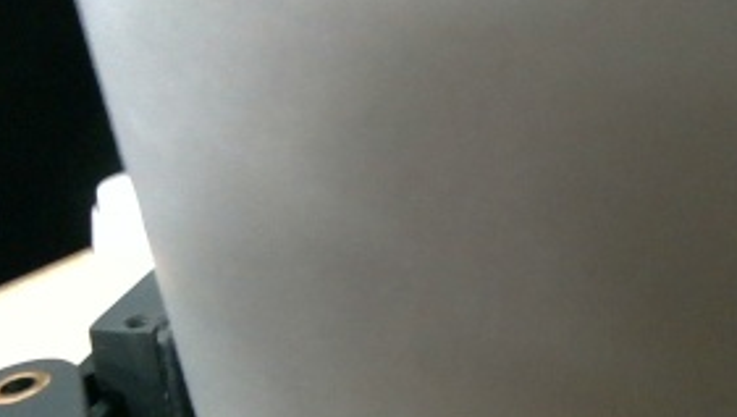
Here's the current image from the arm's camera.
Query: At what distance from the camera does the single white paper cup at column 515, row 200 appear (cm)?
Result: 4.4 centimeters.
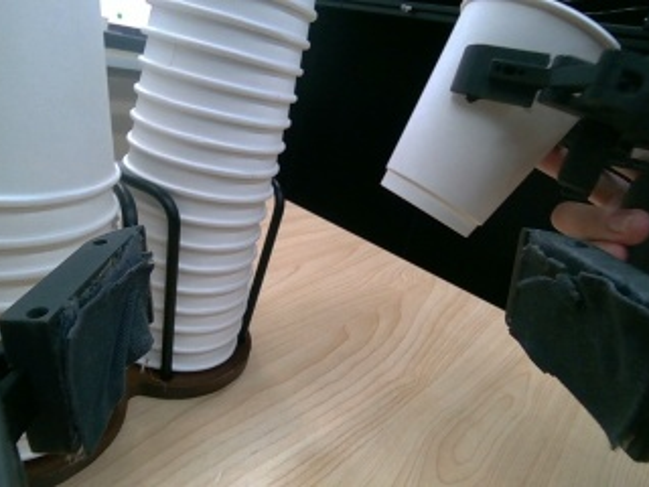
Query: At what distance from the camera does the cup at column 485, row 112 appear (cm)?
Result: 22.0 centimeters.
